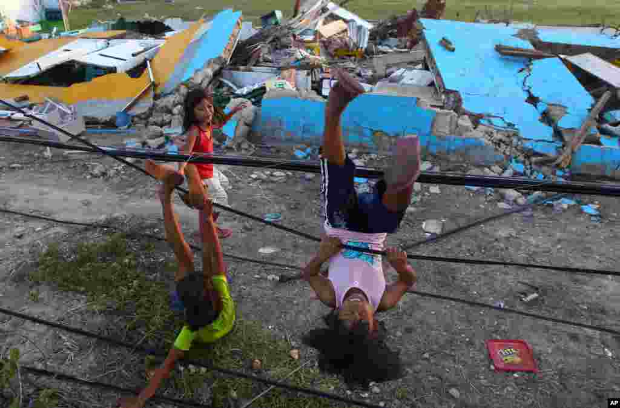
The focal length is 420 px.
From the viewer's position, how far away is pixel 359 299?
2.53 meters

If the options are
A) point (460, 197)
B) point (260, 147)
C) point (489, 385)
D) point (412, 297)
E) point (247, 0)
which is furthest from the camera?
point (247, 0)

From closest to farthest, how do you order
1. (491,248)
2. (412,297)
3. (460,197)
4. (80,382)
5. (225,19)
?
(80,382) → (412,297) → (491,248) → (460,197) → (225,19)

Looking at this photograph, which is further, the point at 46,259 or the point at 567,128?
the point at 567,128

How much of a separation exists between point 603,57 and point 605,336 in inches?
303

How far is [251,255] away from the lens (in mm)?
4953

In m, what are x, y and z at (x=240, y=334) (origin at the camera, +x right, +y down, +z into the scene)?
(-0.63, 1.19, 3.83)

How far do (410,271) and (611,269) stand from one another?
374 centimetres

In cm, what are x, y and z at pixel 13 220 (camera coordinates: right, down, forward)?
(-389, 22, 552)

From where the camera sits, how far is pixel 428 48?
8.98 metres

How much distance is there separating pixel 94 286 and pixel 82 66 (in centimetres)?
704

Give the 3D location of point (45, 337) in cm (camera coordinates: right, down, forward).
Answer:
(-233, 118, 370)

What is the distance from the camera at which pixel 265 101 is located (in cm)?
739

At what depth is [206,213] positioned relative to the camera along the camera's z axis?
2697 mm

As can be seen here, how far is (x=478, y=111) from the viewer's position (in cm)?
728

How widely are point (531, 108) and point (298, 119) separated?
13.3 feet

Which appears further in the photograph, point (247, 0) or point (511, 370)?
point (247, 0)

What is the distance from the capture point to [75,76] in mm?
9555

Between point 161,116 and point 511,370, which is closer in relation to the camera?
point 511,370

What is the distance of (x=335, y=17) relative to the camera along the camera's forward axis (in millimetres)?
13688

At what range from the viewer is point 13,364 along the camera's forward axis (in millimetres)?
2701

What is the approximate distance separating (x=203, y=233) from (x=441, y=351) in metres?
2.35

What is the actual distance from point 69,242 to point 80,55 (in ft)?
20.7
